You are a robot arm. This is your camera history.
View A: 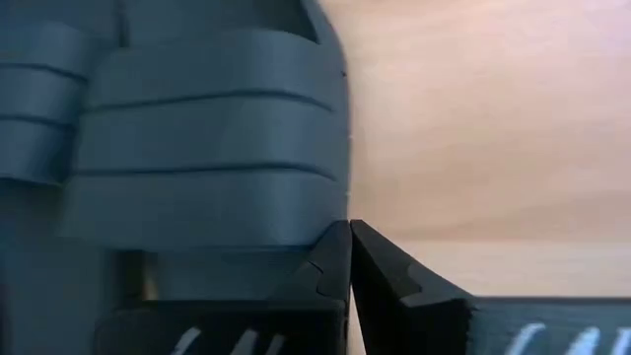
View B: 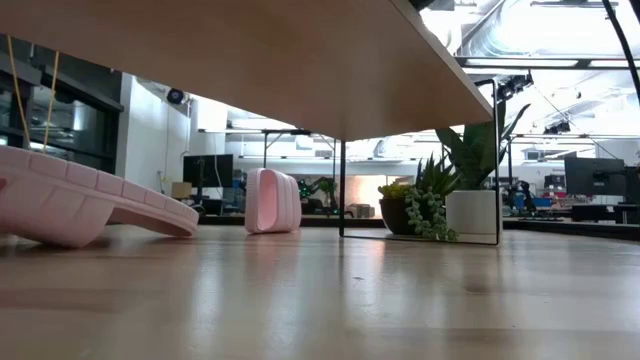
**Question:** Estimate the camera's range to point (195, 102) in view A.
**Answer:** 10.4 centimeters

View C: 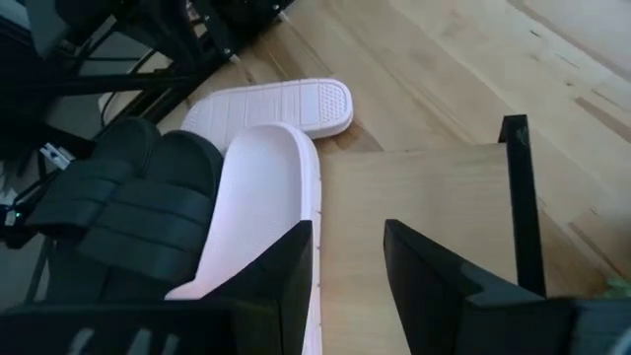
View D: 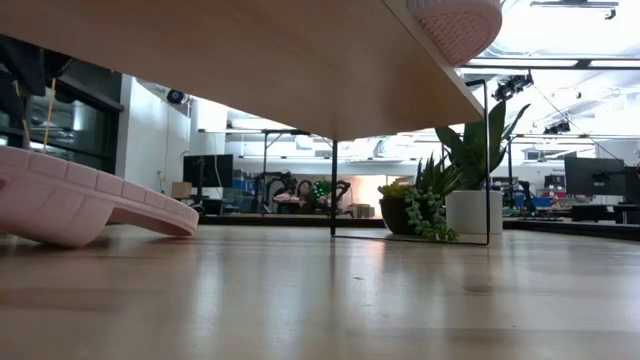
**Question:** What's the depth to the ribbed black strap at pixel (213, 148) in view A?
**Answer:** 10.0 centimeters

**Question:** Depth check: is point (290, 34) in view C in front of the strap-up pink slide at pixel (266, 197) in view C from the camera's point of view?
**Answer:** No

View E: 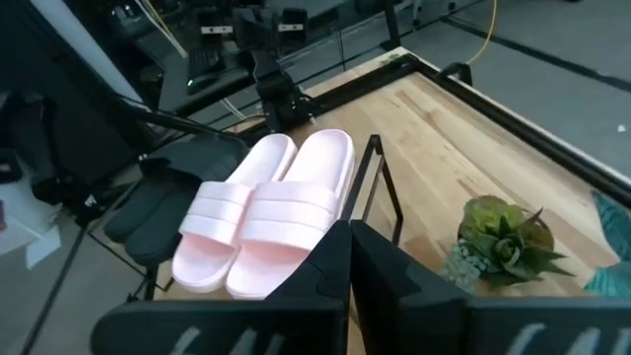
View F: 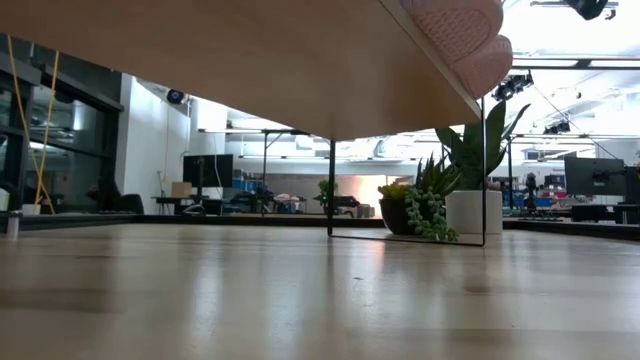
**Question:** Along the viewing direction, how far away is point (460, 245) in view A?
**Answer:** 12.8 centimeters

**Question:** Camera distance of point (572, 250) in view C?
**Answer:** 29.5 centimeters

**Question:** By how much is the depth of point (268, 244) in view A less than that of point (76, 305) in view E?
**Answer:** 191.3 centimeters

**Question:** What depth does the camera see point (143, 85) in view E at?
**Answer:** 329.3 centimeters

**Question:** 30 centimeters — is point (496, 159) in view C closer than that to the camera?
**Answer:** Yes

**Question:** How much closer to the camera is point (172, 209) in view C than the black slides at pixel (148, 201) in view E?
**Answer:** 25.5 centimeters

